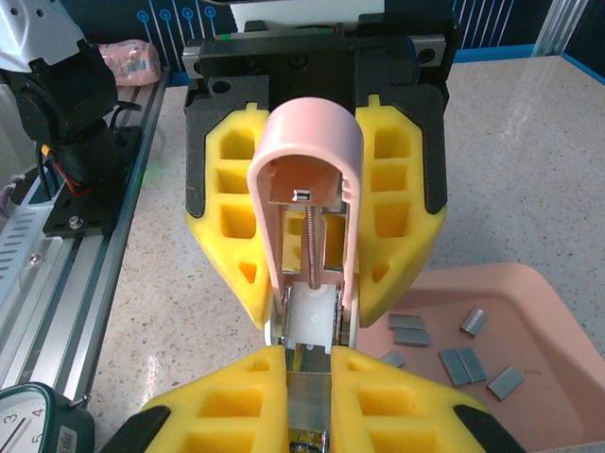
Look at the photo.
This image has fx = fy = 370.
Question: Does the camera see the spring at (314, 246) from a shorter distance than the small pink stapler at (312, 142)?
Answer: no

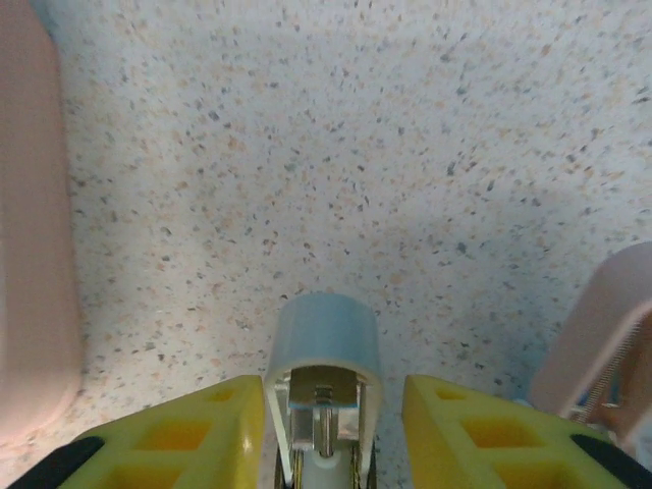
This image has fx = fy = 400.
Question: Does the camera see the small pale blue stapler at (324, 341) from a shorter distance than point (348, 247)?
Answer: yes

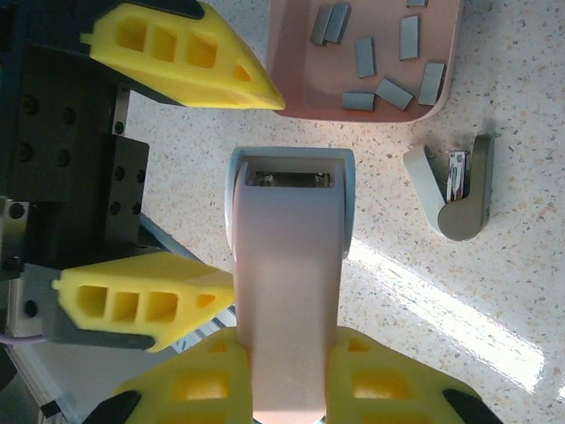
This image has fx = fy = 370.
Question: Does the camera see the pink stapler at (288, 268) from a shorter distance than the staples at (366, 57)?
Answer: yes

